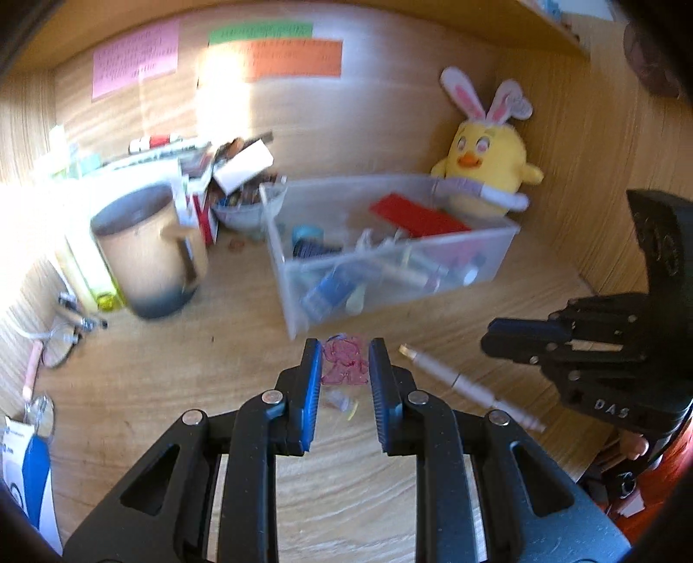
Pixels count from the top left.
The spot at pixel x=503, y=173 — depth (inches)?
It's 13.1 in away.
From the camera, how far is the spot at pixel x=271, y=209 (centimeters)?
Close to 30.3 cm.
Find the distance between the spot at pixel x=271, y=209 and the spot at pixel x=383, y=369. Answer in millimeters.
Around 263 mm, point to point.
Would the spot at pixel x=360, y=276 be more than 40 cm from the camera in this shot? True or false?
false
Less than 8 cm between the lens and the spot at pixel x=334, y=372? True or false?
false
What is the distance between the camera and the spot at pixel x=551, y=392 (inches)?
It's roughly 6.8 in from the lens.
